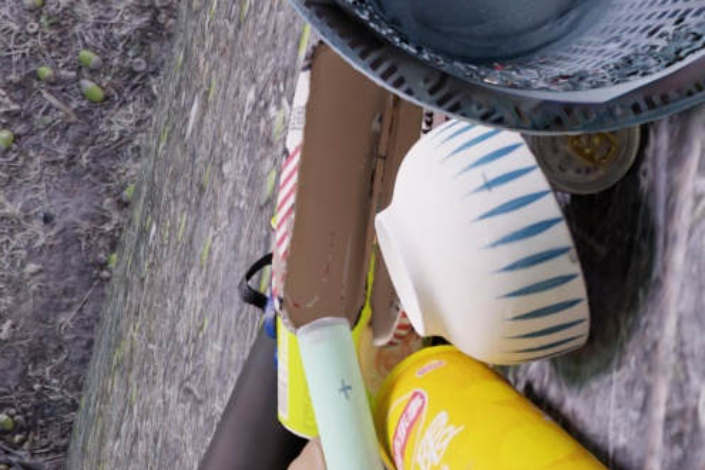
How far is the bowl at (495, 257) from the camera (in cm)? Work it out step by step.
Endpoints: (481, 125), (482, 362)
Real size ≈ 10.5 cm
Size in pixels = √((482 − 481)² + (362 − 125)²) = 237 px
Focal length ≈ 1310 px
Depth = focal length × real size / size in pixels = 1310 × 10.5 / 237 = 58.0 cm
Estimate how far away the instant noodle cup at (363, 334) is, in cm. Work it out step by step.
Endpoints: (278, 420), (408, 322)
Real size ≈ 9.5 cm
Size in pixels = √((408 − 278)² + (420 − 322)²) = 163 px
Depth = focal length × real size / size in pixels = 1310 × 9.5 / 163 = 76.3 cm
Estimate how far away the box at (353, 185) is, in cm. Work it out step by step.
Endpoints: (340, 57), (293, 327)
Real size ≈ 14.0 cm
Size in pixels = √((340 − 293)² + (327 − 57)²) = 274 px
Depth = focal length × real size / size in pixels = 1310 × 14.0 / 274 = 66.9 cm
